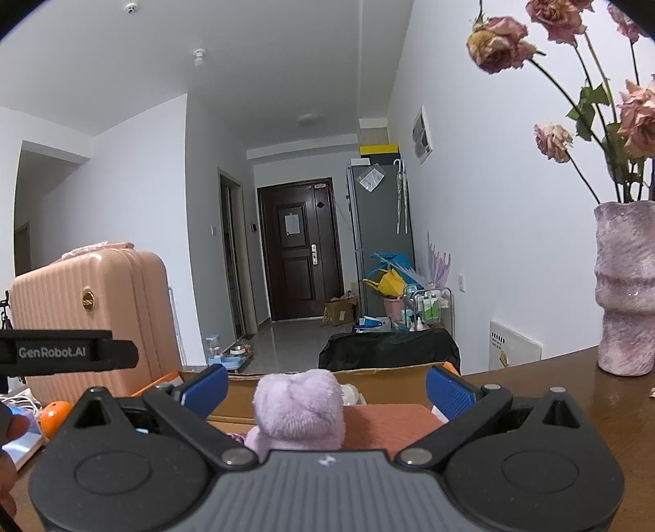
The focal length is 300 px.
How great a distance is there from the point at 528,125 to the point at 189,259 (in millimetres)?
2563

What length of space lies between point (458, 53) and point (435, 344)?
4.284ft

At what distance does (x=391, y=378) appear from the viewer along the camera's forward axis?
0.30m

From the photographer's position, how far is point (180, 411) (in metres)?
0.07

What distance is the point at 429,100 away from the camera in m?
1.56

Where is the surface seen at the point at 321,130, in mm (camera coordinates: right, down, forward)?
(-92, -2274, 3777)

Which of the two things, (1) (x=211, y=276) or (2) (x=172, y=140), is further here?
(1) (x=211, y=276)

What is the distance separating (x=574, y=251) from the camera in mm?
621

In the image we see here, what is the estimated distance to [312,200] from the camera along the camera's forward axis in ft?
14.73

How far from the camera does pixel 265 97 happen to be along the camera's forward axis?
8.762 ft

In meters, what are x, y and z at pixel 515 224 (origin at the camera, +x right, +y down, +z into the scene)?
(0.683, -0.262, 0.945)

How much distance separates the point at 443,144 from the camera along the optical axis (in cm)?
152.6

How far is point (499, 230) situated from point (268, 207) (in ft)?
13.08

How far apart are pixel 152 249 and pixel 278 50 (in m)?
2.07

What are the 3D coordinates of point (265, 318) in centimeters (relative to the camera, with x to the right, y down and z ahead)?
(-94.4, 34.9, 452.3)

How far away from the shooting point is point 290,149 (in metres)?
4.12

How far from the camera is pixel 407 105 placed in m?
2.10

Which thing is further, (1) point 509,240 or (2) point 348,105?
(2) point 348,105

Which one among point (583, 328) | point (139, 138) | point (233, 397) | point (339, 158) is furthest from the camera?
point (339, 158)

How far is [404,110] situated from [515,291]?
79.54 inches

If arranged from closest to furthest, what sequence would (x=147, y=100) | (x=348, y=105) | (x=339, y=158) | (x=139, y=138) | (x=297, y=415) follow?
(x=297, y=415) → (x=147, y=100) → (x=139, y=138) → (x=348, y=105) → (x=339, y=158)

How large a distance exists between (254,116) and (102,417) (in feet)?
12.45

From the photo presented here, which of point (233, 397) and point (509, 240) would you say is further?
point (509, 240)
